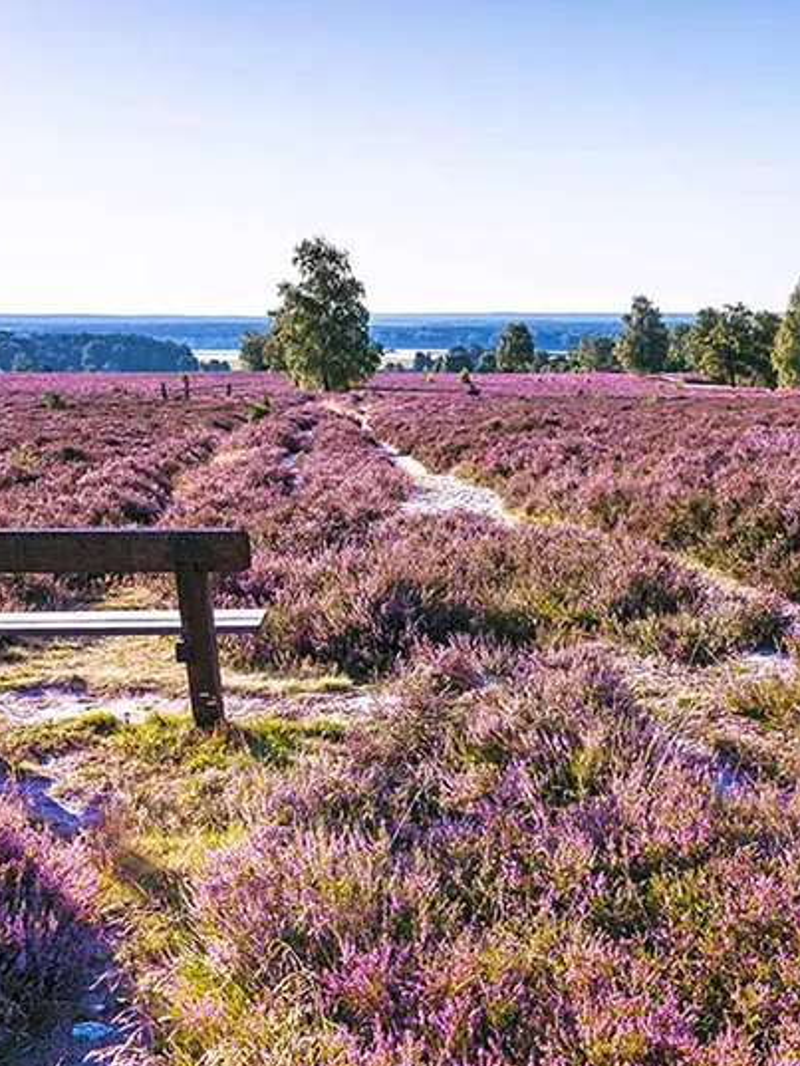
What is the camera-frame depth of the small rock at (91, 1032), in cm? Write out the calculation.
Edges: (71, 1029), (115, 1035)
Actual span across the view ≈ 15.7 cm
Span in pixels = √((115 − 71)² + (1035 − 1029)²) = 44 px
Focal length ≈ 790 px
Distance from the camera = focal length × actual span / span in pixels = 790 × 15.7 / 44 = 281.9 cm
